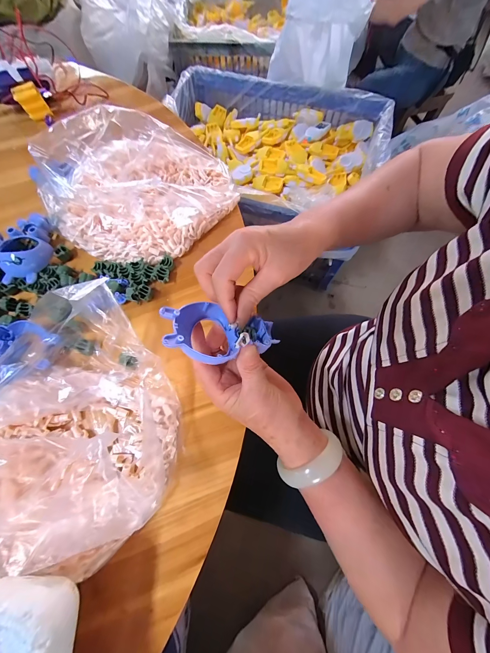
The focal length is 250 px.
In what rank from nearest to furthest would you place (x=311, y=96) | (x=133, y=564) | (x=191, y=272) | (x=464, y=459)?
(x=464, y=459)
(x=133, y=564)
(x=191, y=272)
(x=311, y=96)

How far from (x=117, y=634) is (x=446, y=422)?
1.061 feet

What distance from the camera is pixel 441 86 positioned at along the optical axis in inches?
46.14

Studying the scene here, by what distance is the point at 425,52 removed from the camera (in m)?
1.104

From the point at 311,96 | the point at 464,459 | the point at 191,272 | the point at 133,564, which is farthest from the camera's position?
the point at 311,96

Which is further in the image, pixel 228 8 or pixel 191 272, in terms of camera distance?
pixel 228 8

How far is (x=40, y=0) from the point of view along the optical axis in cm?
83.4

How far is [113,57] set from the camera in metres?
0.954

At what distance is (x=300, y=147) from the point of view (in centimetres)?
99.0

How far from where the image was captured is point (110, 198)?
12.76 inches

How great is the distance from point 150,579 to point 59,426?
0.168 m

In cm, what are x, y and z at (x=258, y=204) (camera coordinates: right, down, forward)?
(4.2, -38.1, 78.6)

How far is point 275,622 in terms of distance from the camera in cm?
65.9

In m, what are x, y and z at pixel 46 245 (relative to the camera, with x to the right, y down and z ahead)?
(-0.258, -0.106, 0.327)

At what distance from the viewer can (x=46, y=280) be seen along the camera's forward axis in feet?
1.033

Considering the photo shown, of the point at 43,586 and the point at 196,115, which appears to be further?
the point at 196,115

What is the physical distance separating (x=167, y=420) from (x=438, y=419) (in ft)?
0.774

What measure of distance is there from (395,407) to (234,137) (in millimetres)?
1189

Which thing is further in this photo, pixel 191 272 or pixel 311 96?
pixel 311 96

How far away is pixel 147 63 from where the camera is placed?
1064 mm

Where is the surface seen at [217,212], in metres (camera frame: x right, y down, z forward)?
(-0.038, -0.155, 0.344)

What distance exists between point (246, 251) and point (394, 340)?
0.168 metres

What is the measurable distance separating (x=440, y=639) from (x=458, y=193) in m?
0.363
